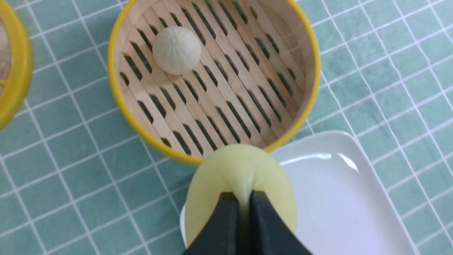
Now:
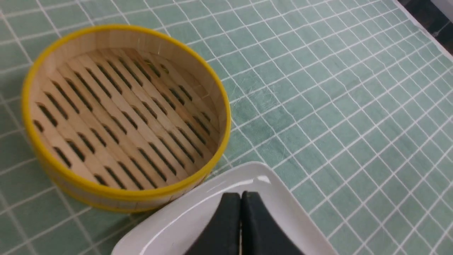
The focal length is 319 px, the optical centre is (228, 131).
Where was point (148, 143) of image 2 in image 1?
[226, 101]
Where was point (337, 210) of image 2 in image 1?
[423, 188]
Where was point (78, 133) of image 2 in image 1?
[160, 87]
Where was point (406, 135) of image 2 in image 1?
out of view
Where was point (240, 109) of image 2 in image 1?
[335, 60]
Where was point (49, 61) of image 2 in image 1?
[133, 10]
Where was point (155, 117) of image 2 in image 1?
[236, 73]
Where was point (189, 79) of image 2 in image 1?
[279, 27]
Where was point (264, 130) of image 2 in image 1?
[358, 88]
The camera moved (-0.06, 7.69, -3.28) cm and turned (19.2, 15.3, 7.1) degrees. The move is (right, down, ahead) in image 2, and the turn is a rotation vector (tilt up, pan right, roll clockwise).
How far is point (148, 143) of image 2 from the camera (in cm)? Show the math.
Same point in image 1: (226, 101)
Lens distortion: small
Without the rotation = (226, 101) rotated by (-19.2, -15.3, -7.1) degrees = (140, 217)
Disparity in y = 217 - 143 = 74 px
Pixels from centre = 217 - 131 = 86 px
Depth = (focal length × move down - pixels from centre × move ahead) / disparity = (319 × 7.69 - 86 × (-3.28)) / 74 = (2453.11 - (-282.08)) / 74 = 2735.19 / 74 = 37.0 cm
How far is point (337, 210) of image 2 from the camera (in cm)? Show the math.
Same point in image 1: (423, 188)
Lens distortion: small
Without the rotation = (423, 188) rotated by (-19.2, -15.3, -7.1) degrees = (345, 275)
Disparity in y = 275 - 210 = 65 px
Pixels from centre = 275 - 131 = 144 px
Depth = (focal length × move down - pixels from centre × move ahead) / disparity = (319 × 7.69 - 144 × (-3.28)) / 65 = (2453.11 - (-472.32)) / 65 = 2925.43 / 65 = 45.0 cm
